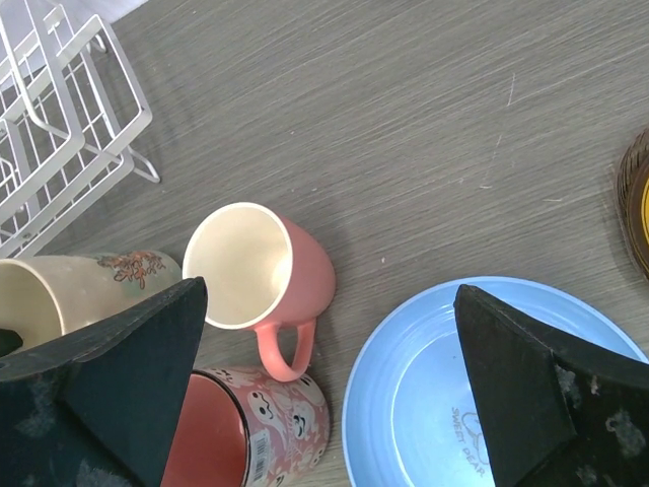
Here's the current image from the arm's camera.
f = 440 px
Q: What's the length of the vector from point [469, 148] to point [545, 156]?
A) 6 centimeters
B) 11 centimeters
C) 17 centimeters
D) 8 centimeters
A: A
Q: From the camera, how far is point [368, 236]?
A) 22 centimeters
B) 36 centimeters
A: B
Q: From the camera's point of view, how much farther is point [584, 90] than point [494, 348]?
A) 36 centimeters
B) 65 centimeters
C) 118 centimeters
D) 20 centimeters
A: D
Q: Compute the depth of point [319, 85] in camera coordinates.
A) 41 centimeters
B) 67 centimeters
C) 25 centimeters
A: A
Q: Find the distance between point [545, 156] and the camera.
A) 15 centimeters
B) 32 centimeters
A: B
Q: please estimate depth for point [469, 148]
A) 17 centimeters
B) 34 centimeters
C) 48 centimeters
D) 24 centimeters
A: B
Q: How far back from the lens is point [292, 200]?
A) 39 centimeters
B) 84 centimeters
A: A
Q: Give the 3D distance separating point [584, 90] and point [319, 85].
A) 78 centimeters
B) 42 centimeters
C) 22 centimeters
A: C
